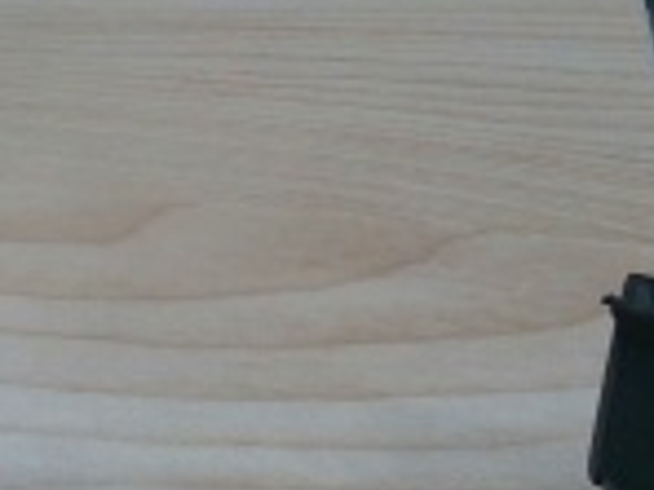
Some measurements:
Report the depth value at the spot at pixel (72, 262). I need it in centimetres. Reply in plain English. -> Measured from the camera, the spot at pixel (72, 262) is 17 cm away.
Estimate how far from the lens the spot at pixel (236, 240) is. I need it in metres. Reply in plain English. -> From where the picture was taken, the spot at pixel (236, 240) is about 0.18 m away.
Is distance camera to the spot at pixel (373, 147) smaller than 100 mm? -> Nope
